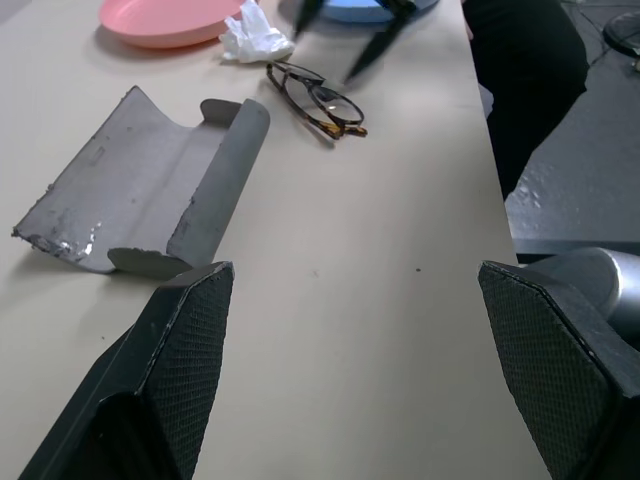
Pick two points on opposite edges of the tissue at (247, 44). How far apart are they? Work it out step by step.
Physical span ≈ 4.9 cm
Opposite edges: (232, 59), (269, 25)
Span in pixels = √((269 − 232)² + (59 − 25)²) = 50 px
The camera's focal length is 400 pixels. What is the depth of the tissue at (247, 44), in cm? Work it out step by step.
Depth = focal length × physical span ÷ span in pixels = 400 × 4.9 ÷ 50 = 39.2 cm
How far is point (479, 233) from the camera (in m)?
0.24
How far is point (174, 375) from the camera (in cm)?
6.6
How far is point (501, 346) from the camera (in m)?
0.09
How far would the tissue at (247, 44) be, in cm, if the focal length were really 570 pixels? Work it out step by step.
Depth = focal length × physical span ÷ span in pixels = 570 × 4.9 ÷ 50 = 55.9 cm
